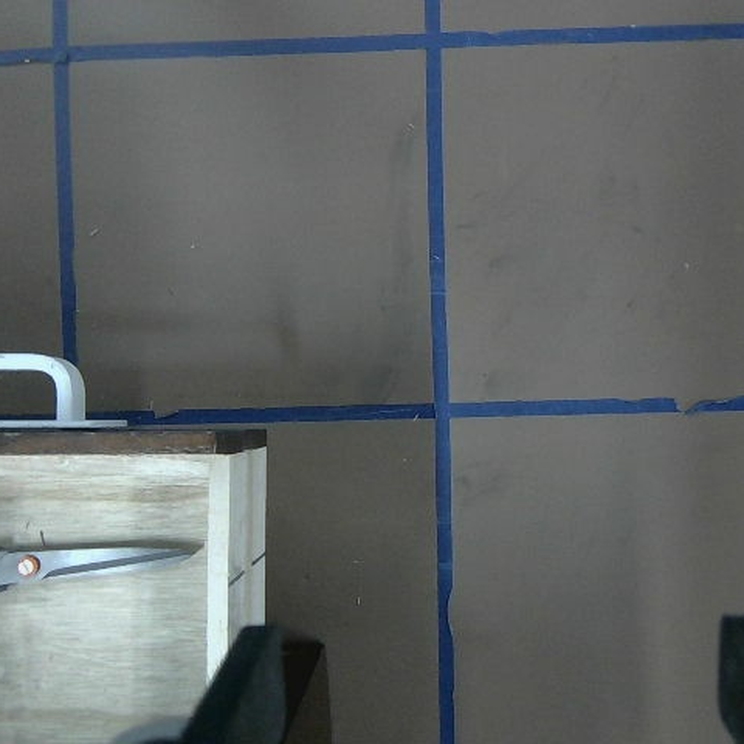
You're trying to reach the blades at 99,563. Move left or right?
left
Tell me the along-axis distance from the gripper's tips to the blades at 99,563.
approx. 18.6 centimeters
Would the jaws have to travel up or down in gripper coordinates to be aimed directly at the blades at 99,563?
down
